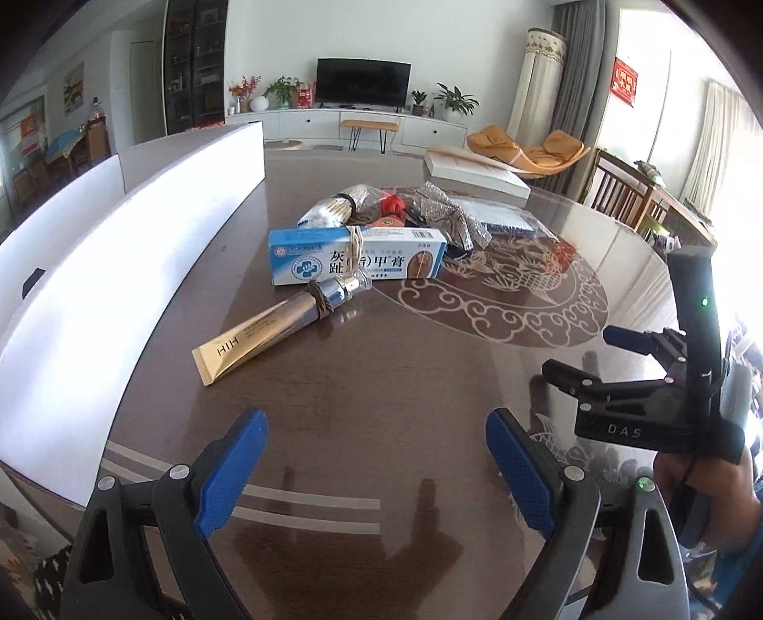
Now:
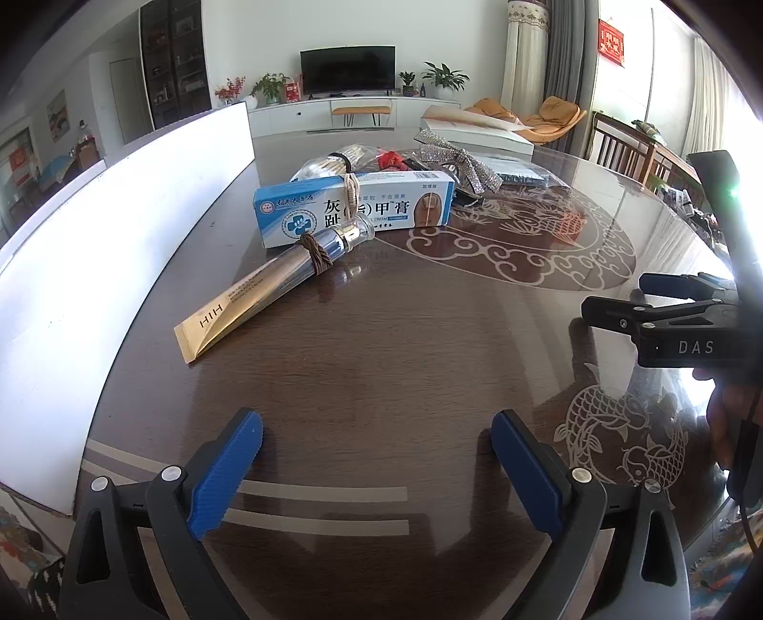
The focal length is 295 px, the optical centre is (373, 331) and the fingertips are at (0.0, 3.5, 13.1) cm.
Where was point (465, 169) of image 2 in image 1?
[458, 225]
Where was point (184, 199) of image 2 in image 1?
[199, 223]
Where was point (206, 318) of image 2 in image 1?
[223, 347]
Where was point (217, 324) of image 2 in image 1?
[232, 354]
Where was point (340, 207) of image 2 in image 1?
[344, 258]
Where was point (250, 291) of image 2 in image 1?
[263, 329]
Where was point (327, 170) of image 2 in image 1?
[334, 214]
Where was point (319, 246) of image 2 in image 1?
[324, 295]
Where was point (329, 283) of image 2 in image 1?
[329, 325]
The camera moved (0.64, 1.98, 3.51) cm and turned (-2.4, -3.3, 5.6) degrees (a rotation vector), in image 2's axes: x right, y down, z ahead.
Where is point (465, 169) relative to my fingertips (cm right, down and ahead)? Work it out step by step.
In image 1: (458, 225)
Lens distortion: too large to triangulate
Depth by eye ≈ 21.9 cm
Right of the camera ≈ 8.0 cm
Down from the camera ≈ -14.1 cm
Offset = (right, down, depth) − fingertips = (8.0, -14.1, 21.9) − (0.0, 3.5, 13.1) = (8.0, -17.6, 8.8) cm
Between the fingers? no
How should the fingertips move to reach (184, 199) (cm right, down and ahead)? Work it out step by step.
In image 1: (199, 223)
Lens distortion: too large to triangulate
Depth by eye ≈ 21.4 cm
Right of the camera ≈ -17.8 cm
Down from the camera ≈ -12.4 cm
Offset = (right, down, depth) − fingertips = (-17.8, -12.4, 21.4) − (0.0, 3.5, 13.1) = (-17.8, -15.9, 8.3) cm
Between the fingers? no
